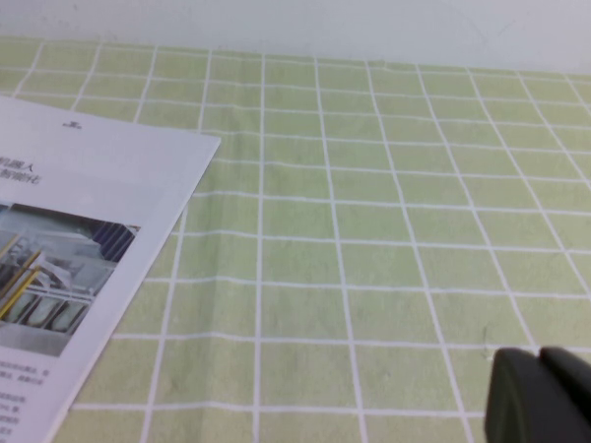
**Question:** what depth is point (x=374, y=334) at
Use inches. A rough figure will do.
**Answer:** 12 inches

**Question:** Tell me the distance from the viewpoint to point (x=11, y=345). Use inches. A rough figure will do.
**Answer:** 11 inches

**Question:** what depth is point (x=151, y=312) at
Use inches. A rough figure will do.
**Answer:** 12 inches

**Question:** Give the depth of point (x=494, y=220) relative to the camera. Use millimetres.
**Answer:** 395 millimetres

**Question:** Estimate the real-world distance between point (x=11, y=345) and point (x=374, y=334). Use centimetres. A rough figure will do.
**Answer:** 18 centimetres

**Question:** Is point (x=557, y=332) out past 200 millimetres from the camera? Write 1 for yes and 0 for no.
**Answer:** 1

